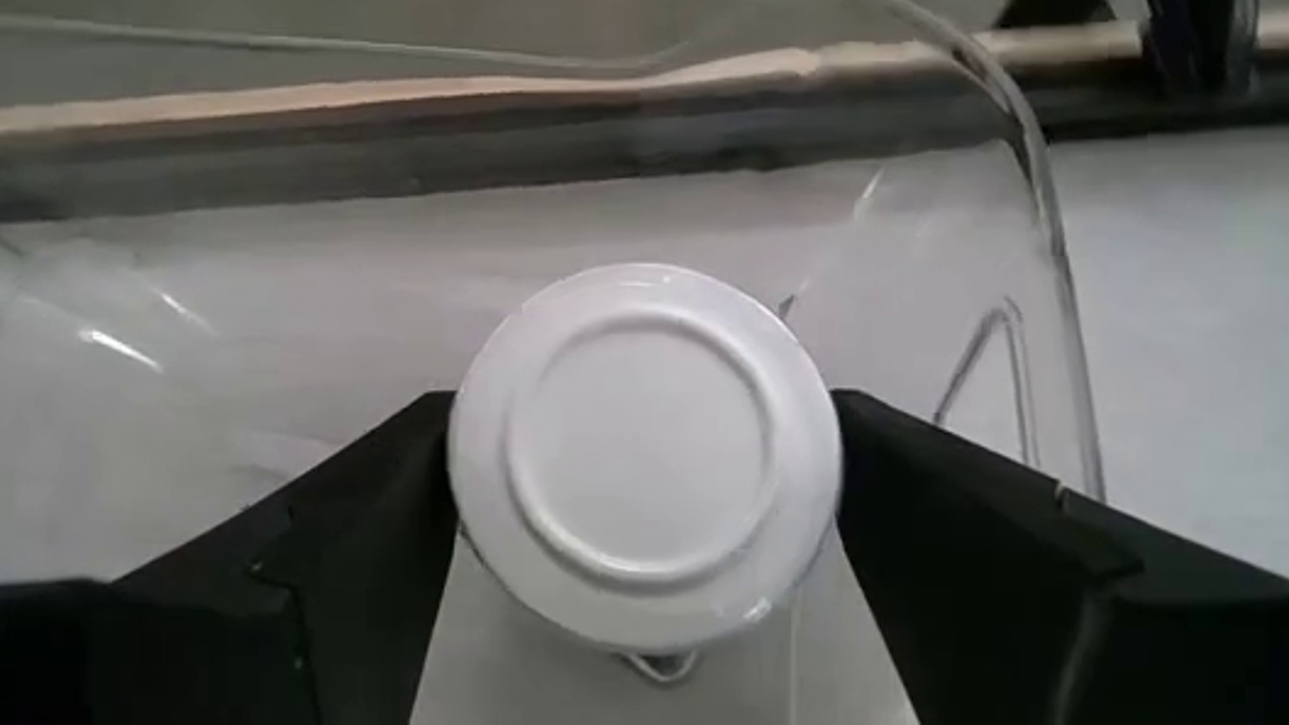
The span of the lid from edge to edge is 4.4 cm.
